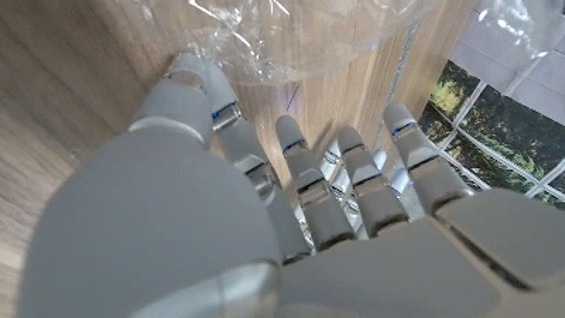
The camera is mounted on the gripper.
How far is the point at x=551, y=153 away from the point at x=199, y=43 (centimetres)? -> 70.3 centimetres
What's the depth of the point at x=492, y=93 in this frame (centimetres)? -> 59.5 centimetres
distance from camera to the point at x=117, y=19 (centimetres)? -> 9.6 centimetres
